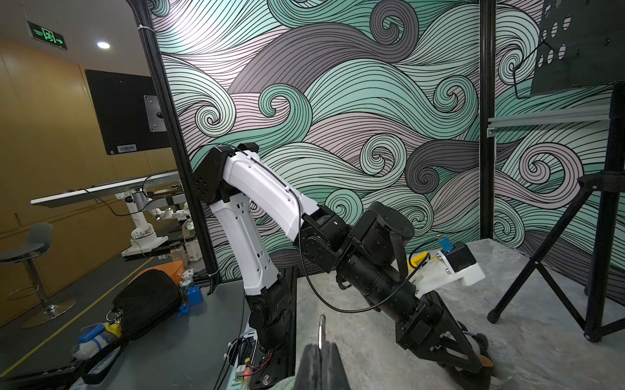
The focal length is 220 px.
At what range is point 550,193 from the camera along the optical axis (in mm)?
618

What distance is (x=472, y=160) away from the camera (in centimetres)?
81.7

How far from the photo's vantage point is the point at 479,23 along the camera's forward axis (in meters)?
0.70

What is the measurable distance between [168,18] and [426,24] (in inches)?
30.19

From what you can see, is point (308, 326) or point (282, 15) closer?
point (308, 326)

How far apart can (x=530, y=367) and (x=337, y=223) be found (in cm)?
42.0

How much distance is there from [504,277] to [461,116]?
0.50 m

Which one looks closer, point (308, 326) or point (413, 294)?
point (413, 294)

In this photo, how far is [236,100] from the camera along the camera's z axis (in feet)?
2.21

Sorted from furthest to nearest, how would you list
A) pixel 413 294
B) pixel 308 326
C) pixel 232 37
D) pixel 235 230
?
1. pixel 232 37
2. pixel 308 326
3. pixel 235 230
4. pixel 413 294

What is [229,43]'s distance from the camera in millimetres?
634

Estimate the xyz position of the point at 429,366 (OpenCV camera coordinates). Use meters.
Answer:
(0.205, 0.300, 0.404)

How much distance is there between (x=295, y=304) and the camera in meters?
0.61

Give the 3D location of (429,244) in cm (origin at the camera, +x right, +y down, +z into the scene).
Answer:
(43.5, 18.8, 85.6)

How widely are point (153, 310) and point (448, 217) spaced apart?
1.03m

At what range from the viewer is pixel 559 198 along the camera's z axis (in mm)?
599

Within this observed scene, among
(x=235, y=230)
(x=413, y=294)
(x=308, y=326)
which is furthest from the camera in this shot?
(x=308, y=326)

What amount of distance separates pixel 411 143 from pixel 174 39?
31.13 inches

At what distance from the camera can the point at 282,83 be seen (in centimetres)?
67.7

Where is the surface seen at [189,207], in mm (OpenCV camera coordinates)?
(-407, 43, 693)

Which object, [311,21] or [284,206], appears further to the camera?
[311,21]

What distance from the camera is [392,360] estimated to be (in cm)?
42.3

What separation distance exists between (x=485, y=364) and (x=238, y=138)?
29.95 inches
